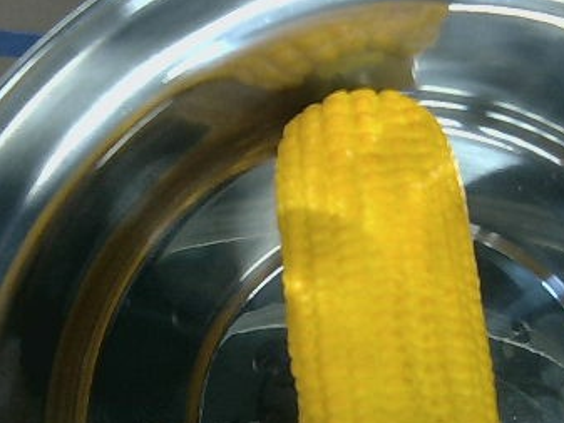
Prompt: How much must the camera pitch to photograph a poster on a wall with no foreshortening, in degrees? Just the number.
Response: 81

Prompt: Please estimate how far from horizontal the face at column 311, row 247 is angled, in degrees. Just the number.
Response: 37

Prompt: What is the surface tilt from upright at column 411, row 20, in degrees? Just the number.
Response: 9

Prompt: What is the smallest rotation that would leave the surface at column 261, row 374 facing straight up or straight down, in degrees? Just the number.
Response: 4

